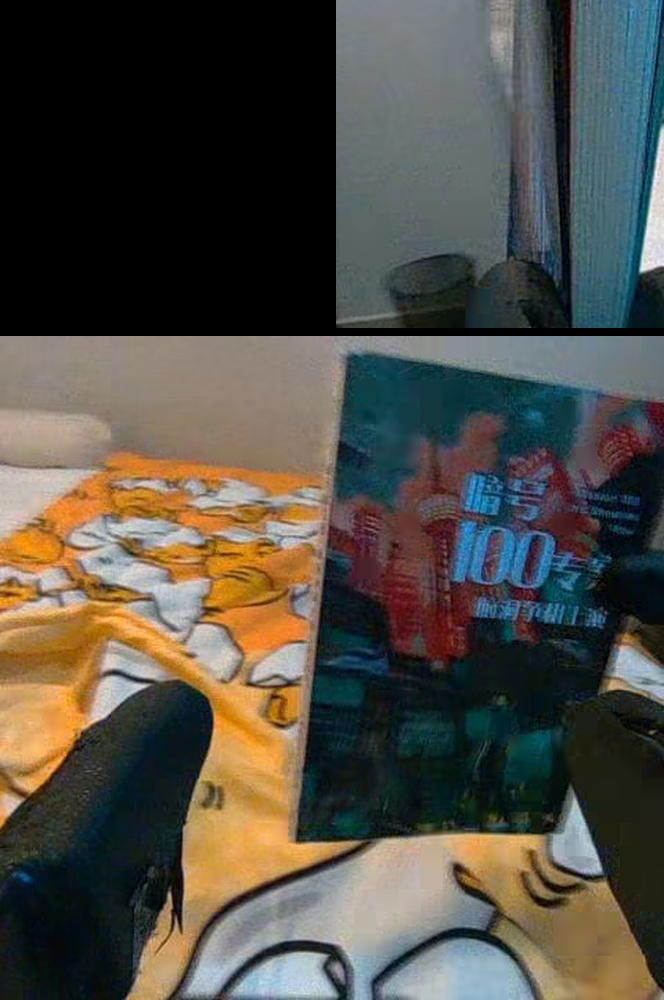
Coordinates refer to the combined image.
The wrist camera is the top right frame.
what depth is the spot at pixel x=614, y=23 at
around 6.7 cm
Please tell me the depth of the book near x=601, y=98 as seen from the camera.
around 6.8 cm
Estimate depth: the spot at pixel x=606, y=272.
around 7.2 cm
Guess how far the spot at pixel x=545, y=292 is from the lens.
around 7.4 cm
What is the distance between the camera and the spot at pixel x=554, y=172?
around 7.5 cm
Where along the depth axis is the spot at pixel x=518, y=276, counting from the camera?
around 7.8 cm
